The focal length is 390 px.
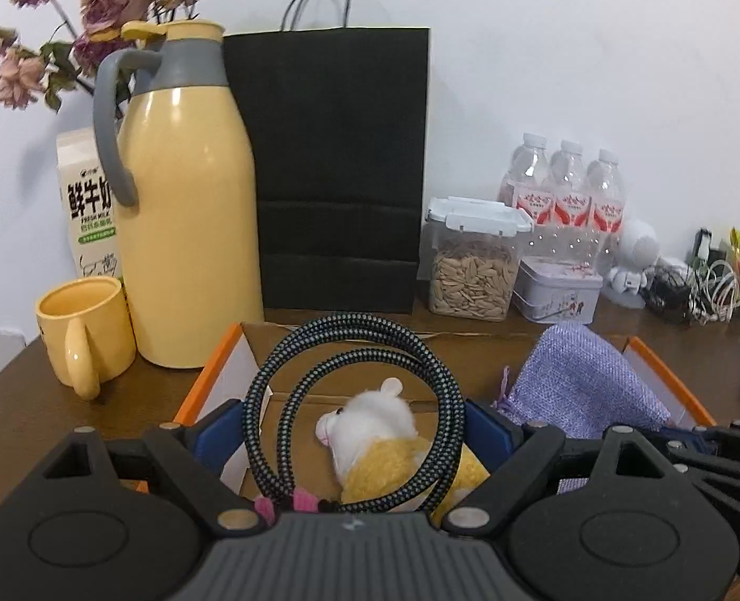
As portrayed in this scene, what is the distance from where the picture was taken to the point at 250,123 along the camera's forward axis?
0.394 meters

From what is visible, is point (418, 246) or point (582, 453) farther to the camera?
point (418, 246)

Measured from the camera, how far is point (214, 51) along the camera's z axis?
27.6 centimetres

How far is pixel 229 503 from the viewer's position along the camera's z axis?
0.062 metres

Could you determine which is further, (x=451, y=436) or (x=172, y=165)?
(x=172, y=165)

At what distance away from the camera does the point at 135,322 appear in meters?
0.326

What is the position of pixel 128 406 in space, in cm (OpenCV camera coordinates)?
(-20.3, 9.0, 28.0)

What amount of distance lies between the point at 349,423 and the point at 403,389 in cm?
8.6

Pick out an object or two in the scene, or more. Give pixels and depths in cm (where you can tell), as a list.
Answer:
- yellow mug (86, 332): 27.2 cm
- white-and-yellow plush toy (384, 440): 20.2 cm
- coiled braided cable (353, 404)

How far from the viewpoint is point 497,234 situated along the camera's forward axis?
15.90 inches

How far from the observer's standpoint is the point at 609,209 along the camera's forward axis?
0.483 m

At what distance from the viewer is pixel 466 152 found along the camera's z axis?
507mm

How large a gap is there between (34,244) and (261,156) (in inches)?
20.87

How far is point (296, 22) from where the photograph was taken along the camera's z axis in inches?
16.76

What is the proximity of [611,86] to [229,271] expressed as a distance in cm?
58.9

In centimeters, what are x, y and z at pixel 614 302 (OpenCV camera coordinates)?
(38.4, 0.2, 53.5)

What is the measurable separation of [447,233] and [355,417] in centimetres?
25.8

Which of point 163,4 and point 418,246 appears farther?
point 418,246
